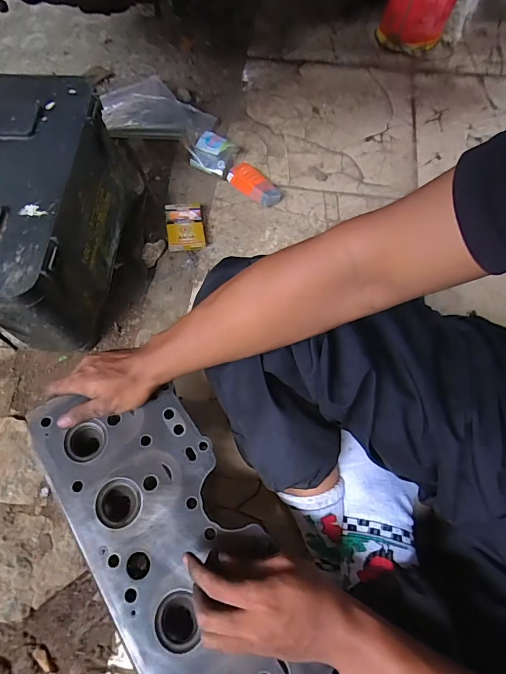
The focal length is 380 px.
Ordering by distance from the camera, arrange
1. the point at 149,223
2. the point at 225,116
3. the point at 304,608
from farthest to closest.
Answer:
the point at 225,116 > the point at 149,223 > the point at 304,608

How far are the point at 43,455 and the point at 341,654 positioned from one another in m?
0.36

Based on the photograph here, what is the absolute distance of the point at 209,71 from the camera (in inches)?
35.51

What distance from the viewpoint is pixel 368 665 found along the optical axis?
333 mm

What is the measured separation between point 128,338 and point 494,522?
0.54m

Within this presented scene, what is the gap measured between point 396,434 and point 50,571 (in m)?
0.47

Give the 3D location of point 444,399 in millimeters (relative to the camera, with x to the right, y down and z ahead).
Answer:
(200, 65, 429)

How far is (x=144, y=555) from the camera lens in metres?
0.40

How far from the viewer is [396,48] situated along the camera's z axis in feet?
3.06

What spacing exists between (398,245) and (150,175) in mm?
656

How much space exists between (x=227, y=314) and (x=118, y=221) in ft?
1.46

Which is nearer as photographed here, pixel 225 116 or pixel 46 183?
pixel 46 183

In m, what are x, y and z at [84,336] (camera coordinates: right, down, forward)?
(-0.274, -0.001, 0.593)

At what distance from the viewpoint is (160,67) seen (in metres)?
0.89

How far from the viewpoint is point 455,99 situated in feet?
2.89

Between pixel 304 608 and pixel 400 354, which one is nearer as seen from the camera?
pixel 304 608

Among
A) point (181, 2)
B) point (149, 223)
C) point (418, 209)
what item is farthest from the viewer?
point (181, 2)

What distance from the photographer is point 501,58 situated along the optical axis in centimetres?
94.8

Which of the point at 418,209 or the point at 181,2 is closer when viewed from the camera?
the point at 418,209

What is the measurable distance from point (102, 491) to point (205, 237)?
47.8 cm

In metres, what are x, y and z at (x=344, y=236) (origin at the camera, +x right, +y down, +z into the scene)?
(0.070, -0.079, 0.306)

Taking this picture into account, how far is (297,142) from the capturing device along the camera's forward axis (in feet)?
2.76

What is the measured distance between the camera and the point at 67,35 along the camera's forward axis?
97.0 centimetres
